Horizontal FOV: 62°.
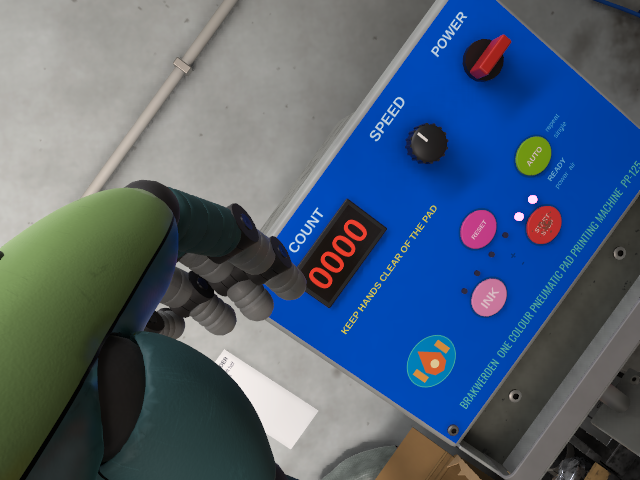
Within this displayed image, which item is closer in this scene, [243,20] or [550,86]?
[550,86]

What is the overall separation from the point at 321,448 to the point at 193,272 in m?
1.328

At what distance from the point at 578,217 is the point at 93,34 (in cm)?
115.7

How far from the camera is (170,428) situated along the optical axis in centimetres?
9.3

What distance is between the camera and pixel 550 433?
47.5 cm

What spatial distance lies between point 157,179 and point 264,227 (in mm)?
398

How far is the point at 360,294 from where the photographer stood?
45.7cm

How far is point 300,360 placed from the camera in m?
1.390

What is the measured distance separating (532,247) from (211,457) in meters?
0.434

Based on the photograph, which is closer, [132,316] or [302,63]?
[132,316]

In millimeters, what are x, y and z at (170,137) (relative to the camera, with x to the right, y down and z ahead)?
(-358, -246, 1282)

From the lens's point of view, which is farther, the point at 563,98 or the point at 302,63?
the point at 302,63

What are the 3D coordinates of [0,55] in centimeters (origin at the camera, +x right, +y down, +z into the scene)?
(-72.1, -41.6, 120.8)

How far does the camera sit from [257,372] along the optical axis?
1373mm

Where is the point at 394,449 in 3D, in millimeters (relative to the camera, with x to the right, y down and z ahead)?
(192, 541, 1383)

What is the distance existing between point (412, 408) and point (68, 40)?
1168 mm

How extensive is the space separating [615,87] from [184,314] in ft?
5.101

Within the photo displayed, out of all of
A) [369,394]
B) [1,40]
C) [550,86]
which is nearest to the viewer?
[550,86]

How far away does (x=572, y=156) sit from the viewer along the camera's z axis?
0.473m

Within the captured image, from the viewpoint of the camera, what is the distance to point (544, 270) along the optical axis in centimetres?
48.1

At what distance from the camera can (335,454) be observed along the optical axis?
143.3 centimetres

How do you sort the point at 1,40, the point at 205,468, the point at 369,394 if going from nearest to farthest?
the point at 205,468
the point at 1,40
the point at 369,394

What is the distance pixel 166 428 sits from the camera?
92 mm
